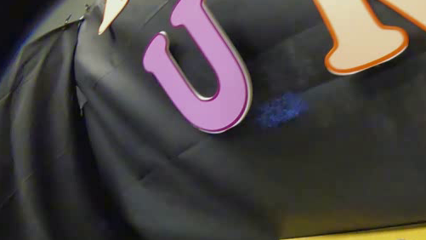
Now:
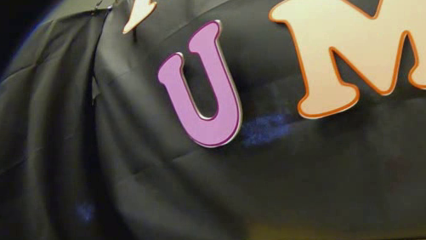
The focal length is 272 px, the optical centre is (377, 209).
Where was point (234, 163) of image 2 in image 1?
[251, 146]
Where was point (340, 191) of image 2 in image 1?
[394, 165]
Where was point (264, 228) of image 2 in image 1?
[300, 218]
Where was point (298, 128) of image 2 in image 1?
[327, 92]
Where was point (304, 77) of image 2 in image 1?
[329, 25]
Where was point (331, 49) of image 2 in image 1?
out of view
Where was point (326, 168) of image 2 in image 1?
[372, 137]
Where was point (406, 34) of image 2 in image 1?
out of view
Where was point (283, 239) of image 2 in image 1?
[325, 229]
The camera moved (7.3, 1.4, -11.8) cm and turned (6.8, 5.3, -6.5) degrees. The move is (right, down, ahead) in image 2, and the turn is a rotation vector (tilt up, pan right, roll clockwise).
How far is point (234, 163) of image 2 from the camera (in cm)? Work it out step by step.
Match in image 1: (251, 146)
Lens distortion: too large to triangulate
Estimated depth ≈ 59.4 cm
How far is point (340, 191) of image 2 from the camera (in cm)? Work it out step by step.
Match in image 1: (394, 165)
Lens distortion: too large to triangulate
Estimated depth ≈ 58.5 cm
